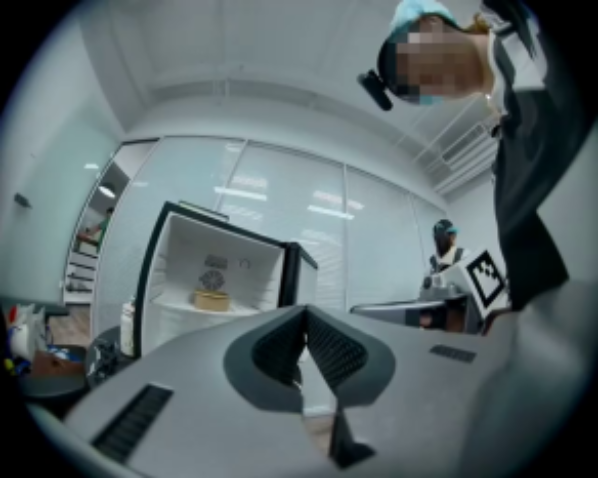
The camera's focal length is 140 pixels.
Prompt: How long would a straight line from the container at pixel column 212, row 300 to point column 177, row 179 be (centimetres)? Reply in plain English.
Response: Estimated: 126.3 cm.

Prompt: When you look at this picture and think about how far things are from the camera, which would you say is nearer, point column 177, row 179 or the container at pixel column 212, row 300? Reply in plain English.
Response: Looks like the container at pixel column 212, row 300.

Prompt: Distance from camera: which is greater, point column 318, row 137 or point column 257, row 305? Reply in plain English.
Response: Point column 318, row 137, it's more distant.

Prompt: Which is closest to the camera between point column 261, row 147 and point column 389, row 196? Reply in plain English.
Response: Point column 261, row 147.

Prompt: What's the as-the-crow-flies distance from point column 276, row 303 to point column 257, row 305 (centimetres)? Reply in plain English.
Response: I'd say 13.3 cm.

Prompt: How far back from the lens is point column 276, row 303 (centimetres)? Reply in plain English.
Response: Point column 276, row 303 sits about 44.6 cm away.

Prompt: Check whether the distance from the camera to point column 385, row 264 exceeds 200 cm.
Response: No

